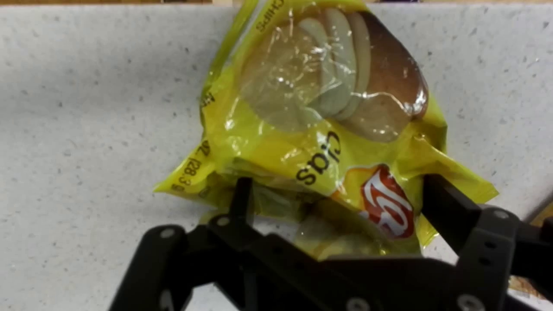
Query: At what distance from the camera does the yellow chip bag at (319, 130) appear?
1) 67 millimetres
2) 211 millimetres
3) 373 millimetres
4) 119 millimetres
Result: 4) 119 millimetres
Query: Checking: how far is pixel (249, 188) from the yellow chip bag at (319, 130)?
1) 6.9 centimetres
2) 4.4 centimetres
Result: 2) 4.4 centimetres
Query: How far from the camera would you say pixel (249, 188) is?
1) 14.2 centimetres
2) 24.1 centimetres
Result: 1) 14.2 centimetres
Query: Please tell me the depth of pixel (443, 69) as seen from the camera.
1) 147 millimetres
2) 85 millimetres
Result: 1) 147 millimetres
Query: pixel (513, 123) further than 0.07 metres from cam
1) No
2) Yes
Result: 2) Yes
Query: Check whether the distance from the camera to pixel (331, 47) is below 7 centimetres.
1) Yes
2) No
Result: 2) No
